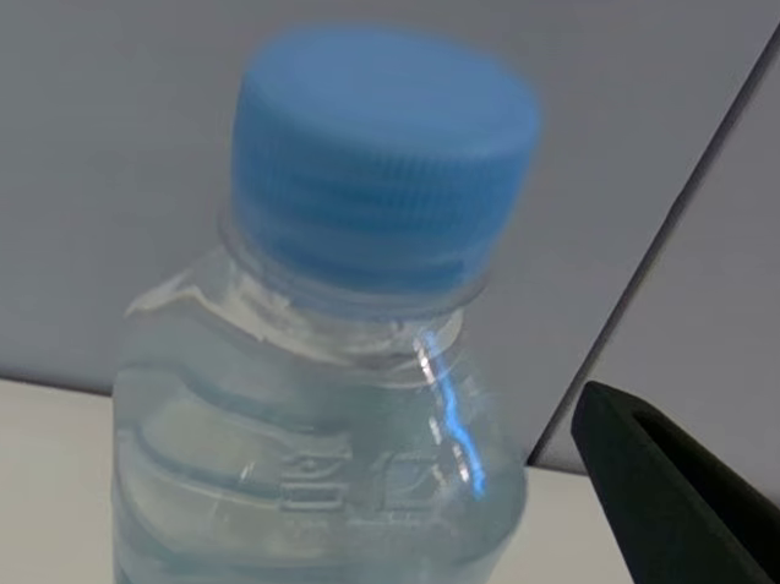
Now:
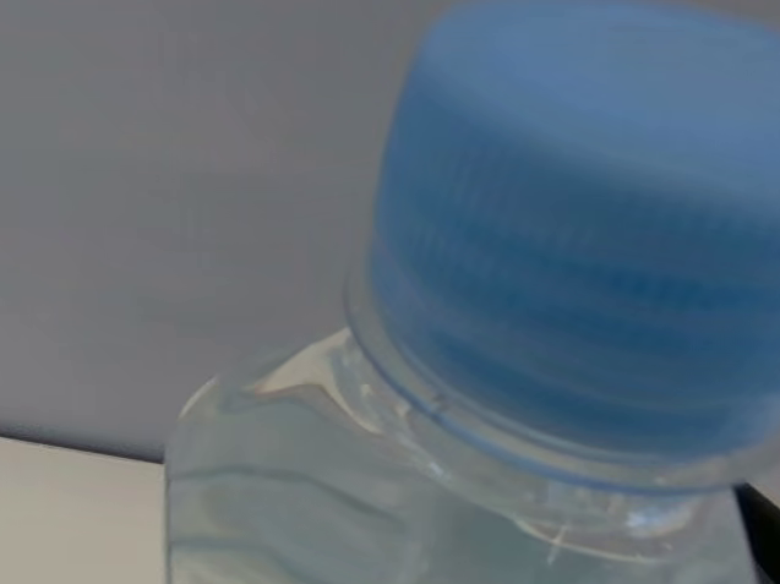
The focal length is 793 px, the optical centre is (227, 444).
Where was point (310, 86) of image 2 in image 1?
[246, 65]
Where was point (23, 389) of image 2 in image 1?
[6, 333]
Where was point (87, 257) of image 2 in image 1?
[61, 213]
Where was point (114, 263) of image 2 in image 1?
[84, 218]
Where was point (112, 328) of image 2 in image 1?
[83, 277]
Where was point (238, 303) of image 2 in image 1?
[192, 253]
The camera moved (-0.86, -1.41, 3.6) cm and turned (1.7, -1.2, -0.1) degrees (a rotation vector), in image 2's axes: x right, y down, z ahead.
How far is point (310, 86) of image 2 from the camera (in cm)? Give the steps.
Same point in image 1: (246, 65)
Lens distortion: small
Without the rotation = (246, 65) rotated by (-1.7, 1.2, 0.1) degrees = (263, 93)
Disparity in x = 263 − 310 = -47 px
Pixels from centre = 263 − 227 = 36 px
Depth = (focal length × move right − pixels from centre × move ahead) ÷ disparity = (793 × (-0.86) − 36 × 3.6) ÷ (-47) = (-681.98 − 129.6) ÷ (-47) = -811.58 ÷ (-47) = 17.3 cm
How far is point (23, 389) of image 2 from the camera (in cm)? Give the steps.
Same point in image 1: (6, 333)
Lens distortion: small
Without the rotation = (6, 333) rotated by (-1.7, 1.2, 0.1) degrees = (25, 357)
Disparity in y = 357 − 389 = -32 px
Pixels from centre = 357 − 444 = -87 px
Depth = (focal length × move down − pixels from centre × move ahead) ÷ disparity = (793 × (-1.41) − (-87) × 3.6) ÷ (-32) = (-1118.13 − (-313.2)) ÷ (-32) = -804.93 ÷ (-32) = 25.2 cm
